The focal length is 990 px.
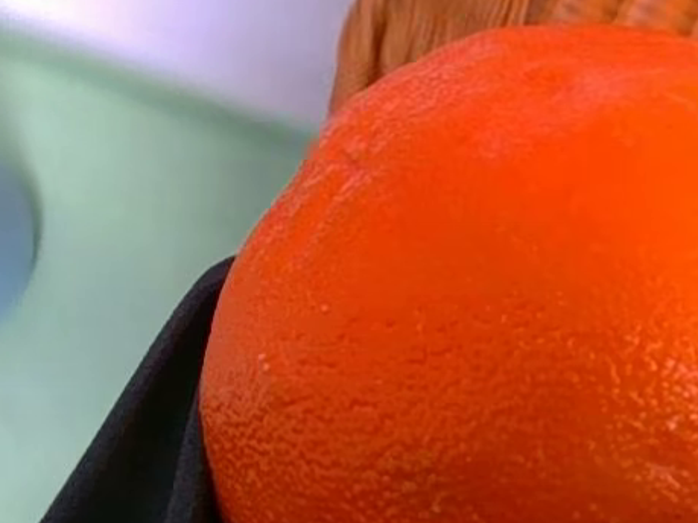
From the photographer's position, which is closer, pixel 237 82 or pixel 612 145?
pixel 612 145

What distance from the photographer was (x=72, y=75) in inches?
13.20

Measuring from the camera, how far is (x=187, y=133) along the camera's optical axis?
0.33 meters

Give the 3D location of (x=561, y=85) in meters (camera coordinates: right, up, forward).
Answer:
(0.018, 0.015, 0.083)

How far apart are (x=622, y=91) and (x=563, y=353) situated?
25mm

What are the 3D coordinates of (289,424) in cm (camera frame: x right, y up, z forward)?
(-0.5, -1.3, 8.1)

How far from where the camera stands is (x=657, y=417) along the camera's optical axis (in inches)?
2.72

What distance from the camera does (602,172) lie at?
0.08 meters

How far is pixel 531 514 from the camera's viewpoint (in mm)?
71

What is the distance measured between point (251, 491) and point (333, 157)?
0.099 feet

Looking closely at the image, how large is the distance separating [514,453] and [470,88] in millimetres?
33

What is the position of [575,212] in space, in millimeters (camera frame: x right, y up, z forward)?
(18, 4, 75)

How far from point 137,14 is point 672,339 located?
0.30 metres

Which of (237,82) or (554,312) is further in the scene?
(237,82)

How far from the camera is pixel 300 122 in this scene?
32.5 centimetres

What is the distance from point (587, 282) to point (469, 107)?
0.066ft

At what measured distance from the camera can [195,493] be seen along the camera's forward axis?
0.09 metres

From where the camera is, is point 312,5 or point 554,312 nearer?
point 554,312

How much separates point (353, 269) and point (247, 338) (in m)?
0.01

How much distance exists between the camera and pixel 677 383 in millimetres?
69

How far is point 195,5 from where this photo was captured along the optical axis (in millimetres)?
338
